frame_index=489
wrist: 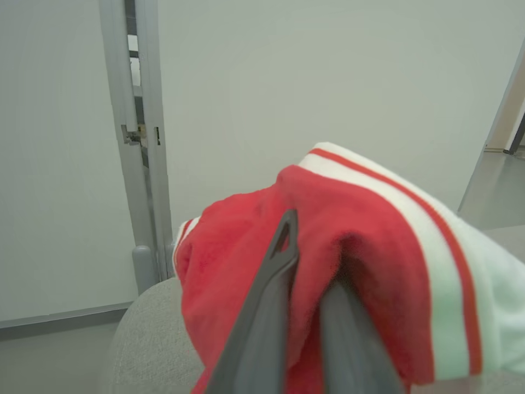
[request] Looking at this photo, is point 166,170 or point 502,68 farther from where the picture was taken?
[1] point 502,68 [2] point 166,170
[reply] [1]
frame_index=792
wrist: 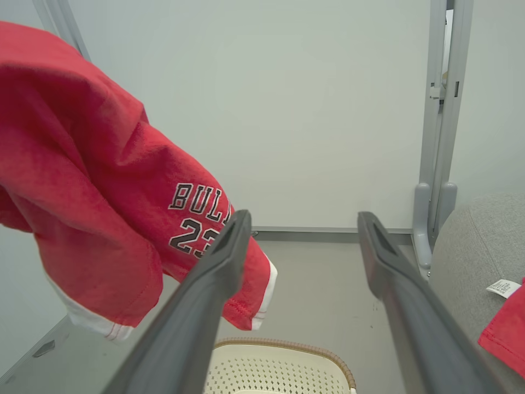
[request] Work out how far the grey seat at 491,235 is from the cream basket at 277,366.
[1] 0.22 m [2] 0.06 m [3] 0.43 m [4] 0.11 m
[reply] [3]
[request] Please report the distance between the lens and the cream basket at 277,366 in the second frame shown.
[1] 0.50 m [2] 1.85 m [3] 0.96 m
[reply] [1]
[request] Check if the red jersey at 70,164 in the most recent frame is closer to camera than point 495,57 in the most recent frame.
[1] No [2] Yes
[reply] [2]
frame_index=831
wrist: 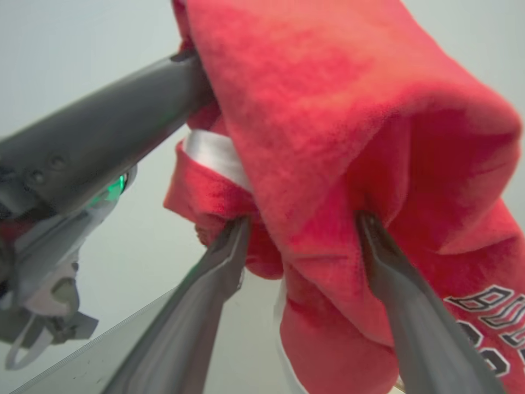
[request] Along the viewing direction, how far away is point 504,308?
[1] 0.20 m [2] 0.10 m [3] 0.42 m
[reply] [2]
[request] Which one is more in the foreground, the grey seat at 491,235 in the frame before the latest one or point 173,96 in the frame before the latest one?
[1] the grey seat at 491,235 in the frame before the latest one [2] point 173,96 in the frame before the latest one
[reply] [1]
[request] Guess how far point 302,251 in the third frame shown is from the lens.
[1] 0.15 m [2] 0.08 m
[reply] [2]
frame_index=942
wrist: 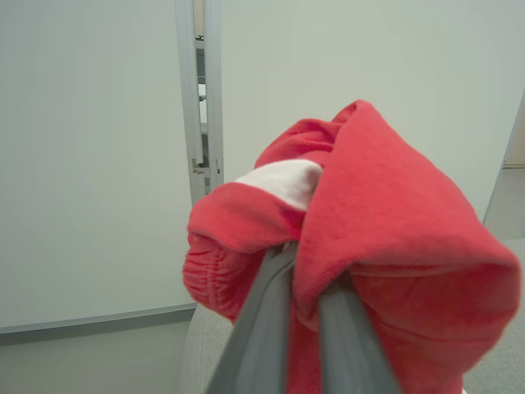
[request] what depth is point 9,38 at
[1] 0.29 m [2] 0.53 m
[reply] [2]
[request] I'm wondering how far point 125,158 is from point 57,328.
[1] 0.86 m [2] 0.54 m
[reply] [2]
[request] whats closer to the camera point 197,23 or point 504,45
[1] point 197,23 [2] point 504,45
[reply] [1]
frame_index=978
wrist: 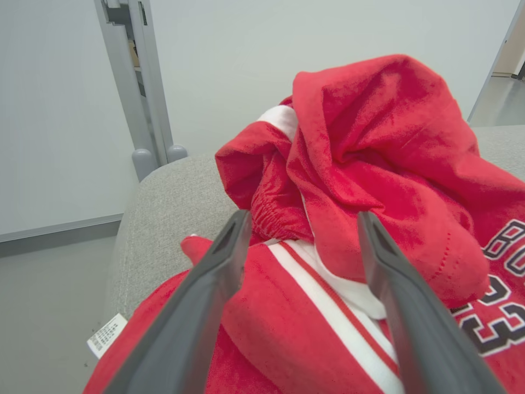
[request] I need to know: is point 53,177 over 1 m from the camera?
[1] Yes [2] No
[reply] [2]
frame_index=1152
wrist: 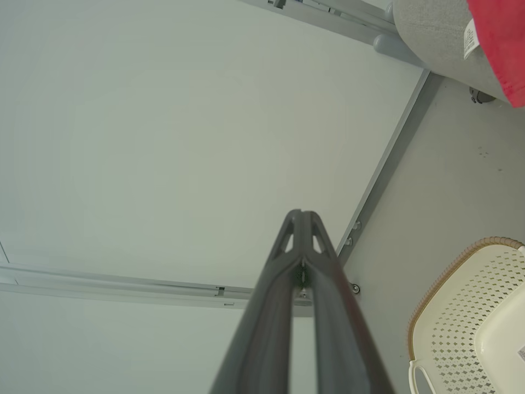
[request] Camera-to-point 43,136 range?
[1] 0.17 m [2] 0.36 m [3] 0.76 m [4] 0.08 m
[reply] [3]
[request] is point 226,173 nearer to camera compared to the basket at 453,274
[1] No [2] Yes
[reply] [1]
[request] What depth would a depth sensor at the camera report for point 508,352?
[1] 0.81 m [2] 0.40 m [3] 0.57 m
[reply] [2]
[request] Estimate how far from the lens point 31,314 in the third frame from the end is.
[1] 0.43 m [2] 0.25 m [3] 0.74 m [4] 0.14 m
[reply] [3]
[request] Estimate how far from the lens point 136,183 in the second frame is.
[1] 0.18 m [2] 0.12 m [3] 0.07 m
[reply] [1]
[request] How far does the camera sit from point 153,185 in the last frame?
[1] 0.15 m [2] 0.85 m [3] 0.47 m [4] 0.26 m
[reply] [2]
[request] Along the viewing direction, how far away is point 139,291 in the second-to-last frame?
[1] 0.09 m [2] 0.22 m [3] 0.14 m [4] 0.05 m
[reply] [2]
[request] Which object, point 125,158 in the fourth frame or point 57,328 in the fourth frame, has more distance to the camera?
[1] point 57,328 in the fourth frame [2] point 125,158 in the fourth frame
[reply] [1]
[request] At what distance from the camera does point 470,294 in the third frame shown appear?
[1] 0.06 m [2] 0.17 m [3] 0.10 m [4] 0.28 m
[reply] [3]
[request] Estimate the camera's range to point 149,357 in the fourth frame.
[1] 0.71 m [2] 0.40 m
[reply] [1]
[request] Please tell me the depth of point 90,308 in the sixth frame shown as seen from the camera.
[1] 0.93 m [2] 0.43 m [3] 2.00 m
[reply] [1]
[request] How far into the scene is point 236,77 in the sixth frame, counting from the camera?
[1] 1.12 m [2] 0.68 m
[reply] [2]
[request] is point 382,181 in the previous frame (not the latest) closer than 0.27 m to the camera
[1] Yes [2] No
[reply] [1]
